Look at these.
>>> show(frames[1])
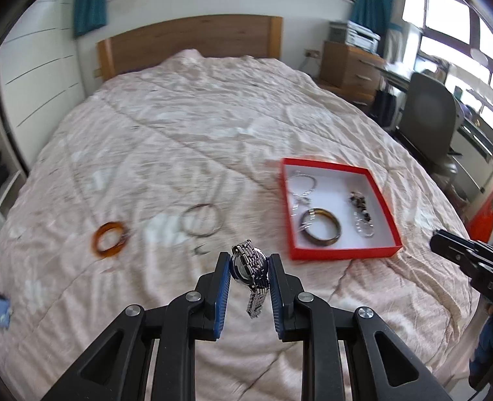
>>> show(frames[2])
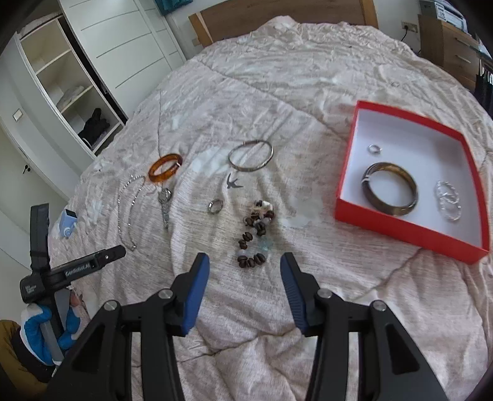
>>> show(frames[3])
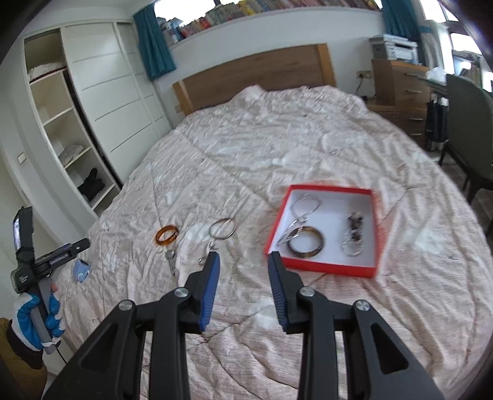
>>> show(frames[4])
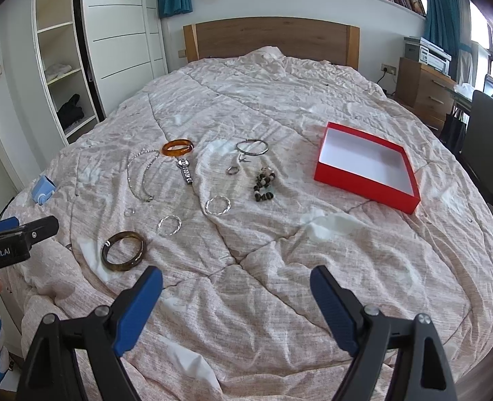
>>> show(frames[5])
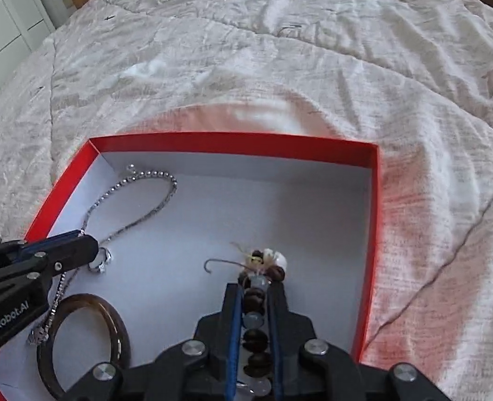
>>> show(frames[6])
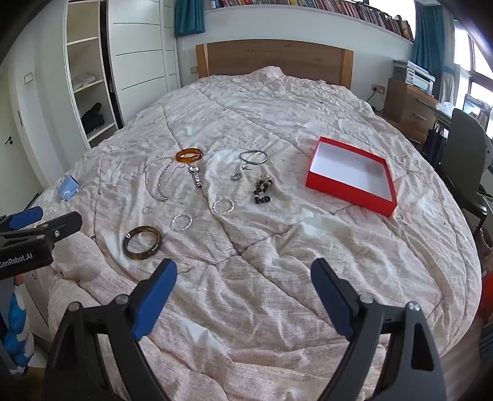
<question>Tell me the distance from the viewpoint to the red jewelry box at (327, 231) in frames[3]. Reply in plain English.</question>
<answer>It's about 0.37 m away.</answer>
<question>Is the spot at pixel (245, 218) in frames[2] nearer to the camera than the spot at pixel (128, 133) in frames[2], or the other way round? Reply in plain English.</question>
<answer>The spot at pixel (245, 218) in frames[2] is closest.</answer>
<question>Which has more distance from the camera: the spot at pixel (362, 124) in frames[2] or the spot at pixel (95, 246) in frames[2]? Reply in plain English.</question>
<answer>My answer is the spot at pixel (95, 246) in frames[2].</answer>
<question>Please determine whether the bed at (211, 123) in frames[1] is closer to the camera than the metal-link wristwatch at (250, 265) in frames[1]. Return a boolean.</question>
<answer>false</answer>
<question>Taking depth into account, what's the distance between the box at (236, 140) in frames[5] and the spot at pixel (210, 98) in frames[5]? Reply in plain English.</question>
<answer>~0.08 m</answer>
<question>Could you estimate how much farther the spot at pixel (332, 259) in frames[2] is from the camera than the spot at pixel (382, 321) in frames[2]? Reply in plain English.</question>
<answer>By about 0.11 m.</answer>
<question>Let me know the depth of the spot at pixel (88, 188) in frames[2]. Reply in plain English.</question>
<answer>Roughly 0.45 m.</answer>
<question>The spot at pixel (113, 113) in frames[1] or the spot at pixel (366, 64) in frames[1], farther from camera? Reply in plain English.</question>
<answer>Probably the spot at pixel (366, 64) in frames[1].</answer>
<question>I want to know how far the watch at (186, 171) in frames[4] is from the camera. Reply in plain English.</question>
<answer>Its depth is about 0.39 m.</answer>
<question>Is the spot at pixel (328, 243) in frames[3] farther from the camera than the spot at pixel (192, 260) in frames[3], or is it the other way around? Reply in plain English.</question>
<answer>That would be the spot at pixel (192, 260) in frames[3].</answer>
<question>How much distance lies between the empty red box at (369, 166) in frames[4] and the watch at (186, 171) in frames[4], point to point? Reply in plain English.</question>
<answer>It comes to 0.38 m.</answer>
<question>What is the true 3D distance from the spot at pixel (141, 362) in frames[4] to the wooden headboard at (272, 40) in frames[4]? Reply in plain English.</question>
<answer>About 2.03 m.</answer>
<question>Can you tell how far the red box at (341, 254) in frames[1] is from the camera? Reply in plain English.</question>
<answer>It's about 0.26 m away.</answer>
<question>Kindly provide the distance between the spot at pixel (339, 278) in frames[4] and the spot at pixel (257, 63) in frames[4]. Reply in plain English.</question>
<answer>Close to 1.41 m.</answer>
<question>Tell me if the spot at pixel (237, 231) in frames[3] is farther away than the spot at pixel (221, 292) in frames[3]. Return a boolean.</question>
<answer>true</answer>
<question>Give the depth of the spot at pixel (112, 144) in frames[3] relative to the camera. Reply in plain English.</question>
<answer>Roughly 1.16 m from the viewpoint.</answer>
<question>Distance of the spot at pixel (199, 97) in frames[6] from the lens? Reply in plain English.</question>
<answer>The spot at pixel (199, 97) in frames[6] sits about 1.02 m away.</answer>
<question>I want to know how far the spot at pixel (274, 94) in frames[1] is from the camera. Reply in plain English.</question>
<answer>Roughly 0.80 m from the viewpoint.</answer>
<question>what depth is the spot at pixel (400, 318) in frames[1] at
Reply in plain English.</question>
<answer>It's 0.19 m away.</answer>
